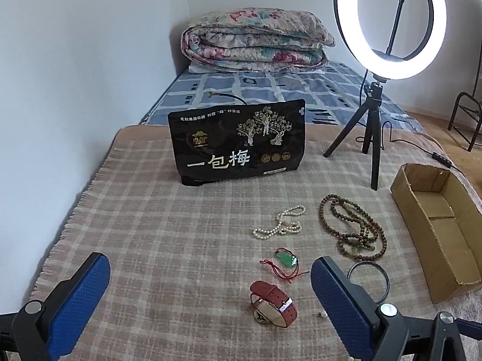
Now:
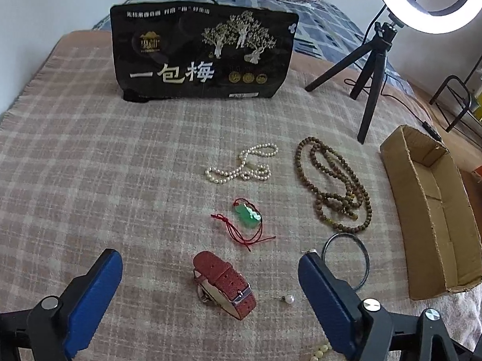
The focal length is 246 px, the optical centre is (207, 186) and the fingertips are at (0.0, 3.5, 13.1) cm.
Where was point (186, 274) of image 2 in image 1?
[245, 303]
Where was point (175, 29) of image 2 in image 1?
[217, 127]
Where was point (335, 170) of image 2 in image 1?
[352, 216]
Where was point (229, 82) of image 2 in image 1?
[262, 162]
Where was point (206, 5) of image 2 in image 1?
[237, 107]
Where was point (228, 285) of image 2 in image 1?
[275, 298]
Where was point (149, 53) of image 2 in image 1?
[200, 148]
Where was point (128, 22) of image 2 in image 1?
[182, 125]
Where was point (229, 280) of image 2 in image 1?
[275, 295]
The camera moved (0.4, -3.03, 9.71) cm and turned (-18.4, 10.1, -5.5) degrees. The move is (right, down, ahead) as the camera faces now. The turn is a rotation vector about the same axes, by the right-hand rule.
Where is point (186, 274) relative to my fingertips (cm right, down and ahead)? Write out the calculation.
In image 1: (245, 303)
Lens distortion: too large to triangulate
Estimated depth ≈ 21.6 cm
Right of the camera ≈ -1.9 cm
Down from the camera ≈ 8.1 cm
From the fingertips = (right, down, depth) − fingertips = (-1.9, 8.1, 21.6) − (0.0, 3.5, 13.1) = (-1.9, 4.6, 8.5) cm
Between the fingers? no
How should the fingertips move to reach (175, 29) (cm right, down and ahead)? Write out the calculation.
In image 1: (217, 127)
Lens distortion: too large to triangulate
Estimated depth ≈ 25.0 cm
Right of the camera ≈ -3.8 cm
Down from the camera ≈ -19.0 cm
From the fingertips = (right, down, depth) − fingertips = (-3.8, -19.0, 25.0) − (0.0, 3.5, 13.1) = (-3.8, -22.5, 11.9) cm
Between the fingers? no
